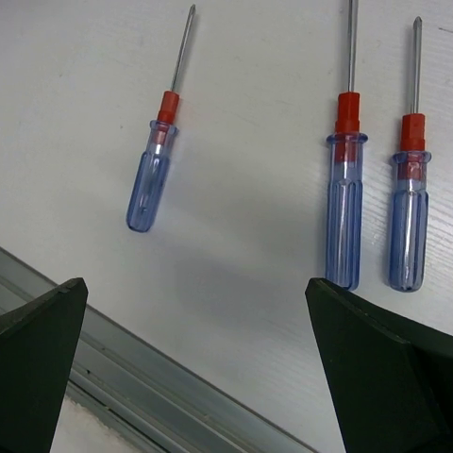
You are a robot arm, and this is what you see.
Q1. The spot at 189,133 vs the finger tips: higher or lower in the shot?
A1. Higher.

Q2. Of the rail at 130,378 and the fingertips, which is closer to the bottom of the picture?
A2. The rail at 130,378.

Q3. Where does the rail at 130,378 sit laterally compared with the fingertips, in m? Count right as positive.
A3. -0.053

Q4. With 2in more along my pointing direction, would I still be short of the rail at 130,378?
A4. Nope.

